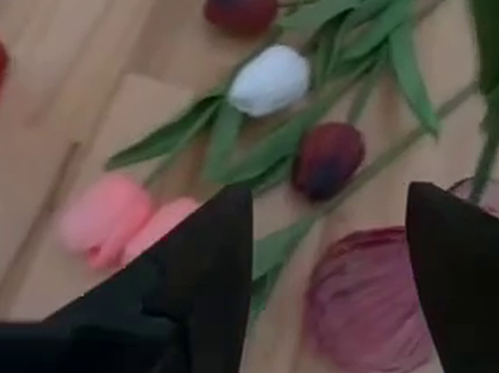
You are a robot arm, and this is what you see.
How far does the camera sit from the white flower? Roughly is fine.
313 mm.
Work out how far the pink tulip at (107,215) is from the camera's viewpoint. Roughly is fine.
281 mm.
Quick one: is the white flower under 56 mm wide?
Yes.
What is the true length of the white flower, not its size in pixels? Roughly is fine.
48 mm.
